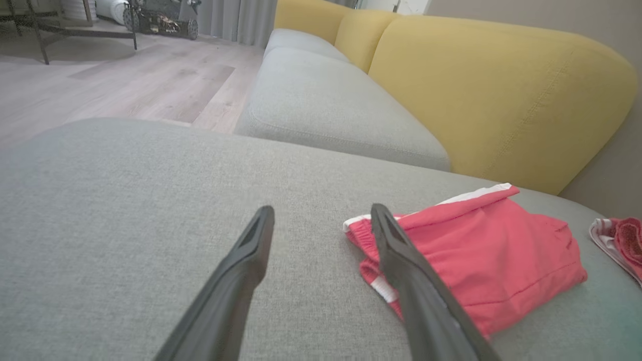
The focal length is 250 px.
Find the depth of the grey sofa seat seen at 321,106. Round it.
about 62 cm
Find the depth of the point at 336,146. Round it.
about 56 cm
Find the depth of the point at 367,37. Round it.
about 152 cm
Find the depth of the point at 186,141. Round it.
about 33 cm
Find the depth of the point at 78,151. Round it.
about 26 cm
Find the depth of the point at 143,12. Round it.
about 227 cm
